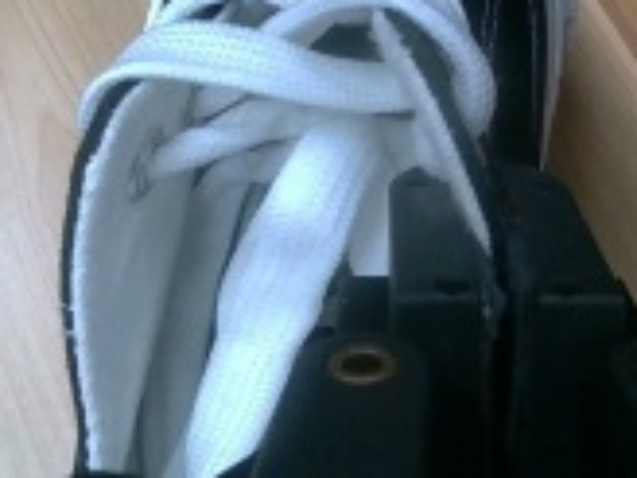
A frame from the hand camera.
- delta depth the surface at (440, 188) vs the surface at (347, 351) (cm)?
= 3.2
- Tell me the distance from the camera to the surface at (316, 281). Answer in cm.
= 11.8
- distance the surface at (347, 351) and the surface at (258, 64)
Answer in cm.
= 4.6
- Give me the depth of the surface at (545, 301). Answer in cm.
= 7.7
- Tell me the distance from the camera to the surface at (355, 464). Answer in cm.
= 6.2
